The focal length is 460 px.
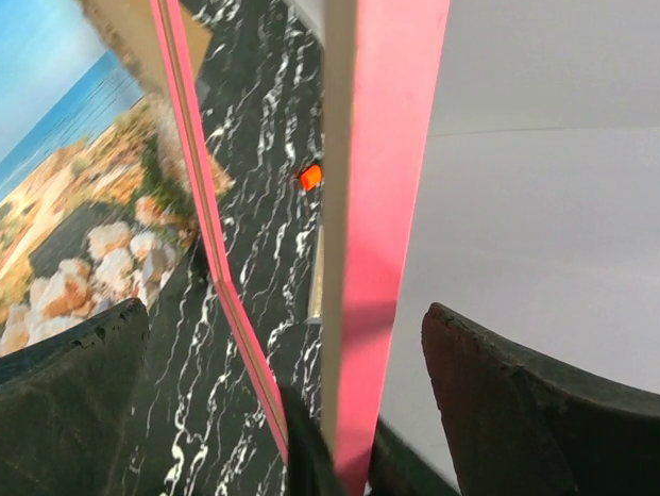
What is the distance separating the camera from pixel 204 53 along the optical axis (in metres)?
0.497

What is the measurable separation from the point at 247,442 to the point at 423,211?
550mm

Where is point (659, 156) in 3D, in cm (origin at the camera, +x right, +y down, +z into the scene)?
(52.1, -14.4, 77.0)

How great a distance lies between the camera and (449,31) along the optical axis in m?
0.656

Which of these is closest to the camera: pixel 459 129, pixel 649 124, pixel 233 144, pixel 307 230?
pixel 233 144

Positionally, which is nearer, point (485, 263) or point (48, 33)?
point (48, 33)

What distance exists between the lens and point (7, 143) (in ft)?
1.122

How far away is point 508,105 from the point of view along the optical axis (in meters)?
0.812

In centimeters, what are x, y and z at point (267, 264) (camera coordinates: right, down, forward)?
(-9.0, 2.3, 64.7)

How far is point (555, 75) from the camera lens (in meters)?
0.707

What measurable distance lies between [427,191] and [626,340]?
1.381 ft

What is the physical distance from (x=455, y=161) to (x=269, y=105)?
1.523 ft

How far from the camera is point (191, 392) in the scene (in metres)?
0.553

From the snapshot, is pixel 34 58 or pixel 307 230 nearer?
pixel 34 58

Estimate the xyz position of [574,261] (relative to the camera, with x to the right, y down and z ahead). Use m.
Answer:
(0.403, 0.022, 0.792)

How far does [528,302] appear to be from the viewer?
2.660ft

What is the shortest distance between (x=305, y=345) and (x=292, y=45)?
1.501 feet

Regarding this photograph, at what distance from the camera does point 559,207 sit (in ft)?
2.704

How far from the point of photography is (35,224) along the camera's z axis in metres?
0.367

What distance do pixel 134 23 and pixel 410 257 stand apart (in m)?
0.658

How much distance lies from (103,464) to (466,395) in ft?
0.302

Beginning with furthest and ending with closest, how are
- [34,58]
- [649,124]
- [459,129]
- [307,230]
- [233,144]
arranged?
1. [459,129]
2. [649,124]
3. [307,230]
4. [233,144]
5. [34,58]

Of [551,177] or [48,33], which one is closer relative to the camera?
[48,33]
